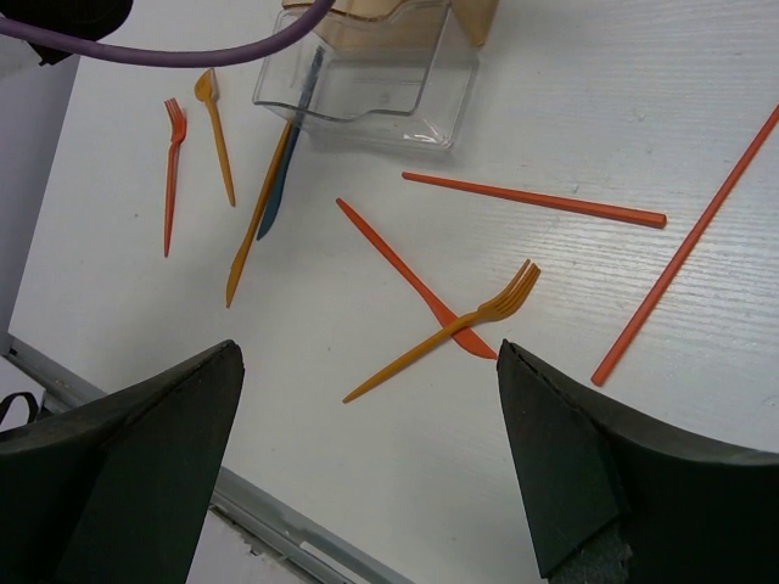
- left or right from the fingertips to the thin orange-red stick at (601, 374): right
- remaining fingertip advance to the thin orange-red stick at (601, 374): 6 cm
